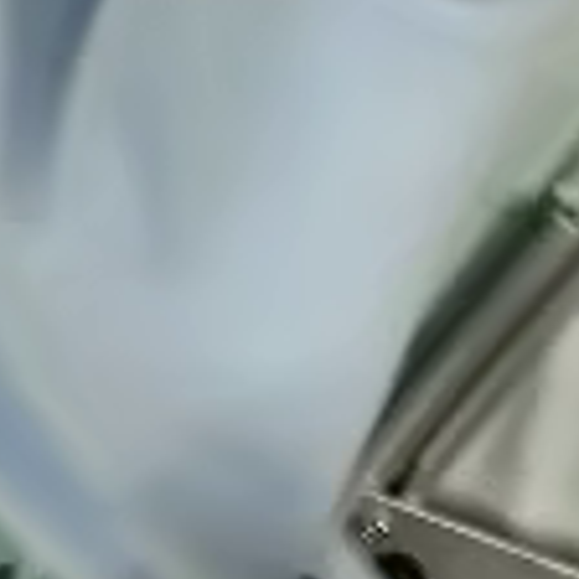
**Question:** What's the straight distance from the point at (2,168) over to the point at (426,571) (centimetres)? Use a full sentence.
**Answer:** The actual distance between the point at (2,168) and the point at (426,571) is close to 20.3 centimetres.

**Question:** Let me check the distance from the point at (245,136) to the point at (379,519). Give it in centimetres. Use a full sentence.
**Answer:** Going straight from the point at (245,136) to the point at (379,519) covers 15.0 centimetres.

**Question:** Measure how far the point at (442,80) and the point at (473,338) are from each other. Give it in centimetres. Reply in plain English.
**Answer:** Straight-line distance, the point at (442,80) to the point at (473,338): 8.5 centimetres.

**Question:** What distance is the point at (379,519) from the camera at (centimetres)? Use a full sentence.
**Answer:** Judging by eye, the point at (379,519) is 41.0 centimetres from the camera.

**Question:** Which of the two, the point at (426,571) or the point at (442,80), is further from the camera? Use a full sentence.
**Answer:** Between the point at (426,571) and the point at (442,80), the greater distance from the camera belongs to the point at (426,571).

